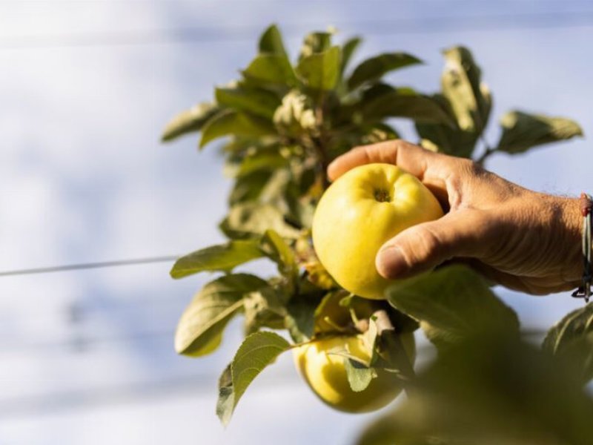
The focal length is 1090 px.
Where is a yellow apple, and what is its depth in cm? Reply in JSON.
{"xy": [368, 222], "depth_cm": 65.5}
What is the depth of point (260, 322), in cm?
75.3
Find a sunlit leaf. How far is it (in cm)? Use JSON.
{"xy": [453, 305], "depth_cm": 52.7}
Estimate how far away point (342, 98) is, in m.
0.899
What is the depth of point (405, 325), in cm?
70.8
